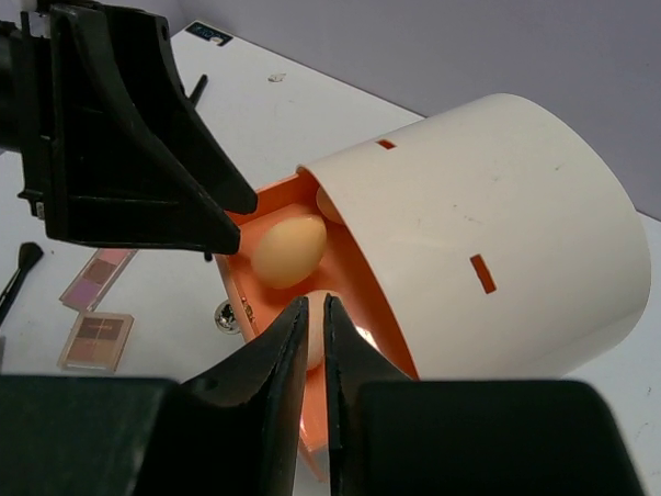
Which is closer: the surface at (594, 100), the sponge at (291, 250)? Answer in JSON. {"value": "sponge at (291, 250)"}
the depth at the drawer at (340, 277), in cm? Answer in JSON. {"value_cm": 31.4}
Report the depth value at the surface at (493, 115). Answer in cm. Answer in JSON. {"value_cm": 29.5}
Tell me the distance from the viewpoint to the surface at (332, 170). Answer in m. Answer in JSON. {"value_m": 0.282}
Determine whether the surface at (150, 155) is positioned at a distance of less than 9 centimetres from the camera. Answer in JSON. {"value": false}
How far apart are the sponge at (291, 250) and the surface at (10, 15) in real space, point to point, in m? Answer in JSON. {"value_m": 0.700}
